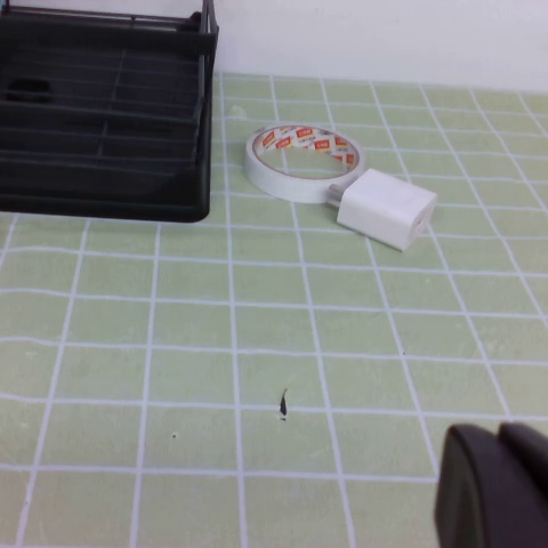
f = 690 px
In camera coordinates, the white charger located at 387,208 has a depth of 0.47 metres.
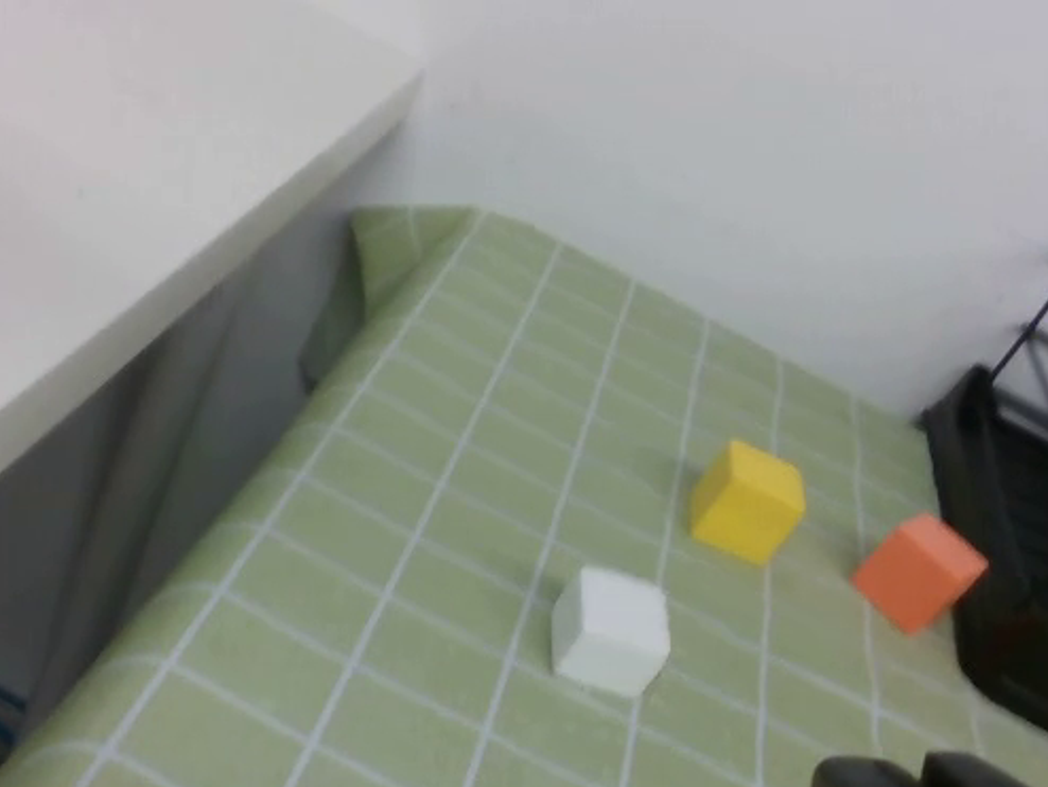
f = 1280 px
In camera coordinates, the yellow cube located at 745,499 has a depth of 0.57 metres.
